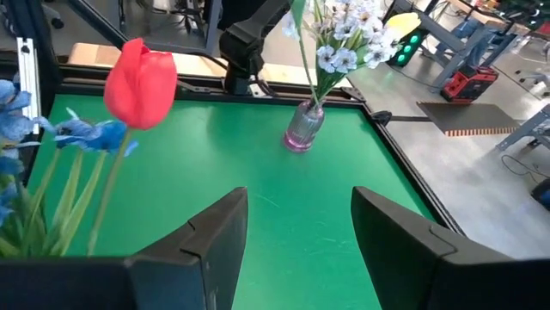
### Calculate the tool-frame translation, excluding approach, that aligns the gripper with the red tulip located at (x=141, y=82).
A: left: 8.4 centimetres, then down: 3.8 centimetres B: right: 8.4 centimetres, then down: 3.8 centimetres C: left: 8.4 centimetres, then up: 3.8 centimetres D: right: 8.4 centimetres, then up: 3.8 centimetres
C

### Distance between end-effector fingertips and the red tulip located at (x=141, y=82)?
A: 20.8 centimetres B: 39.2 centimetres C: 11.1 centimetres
C

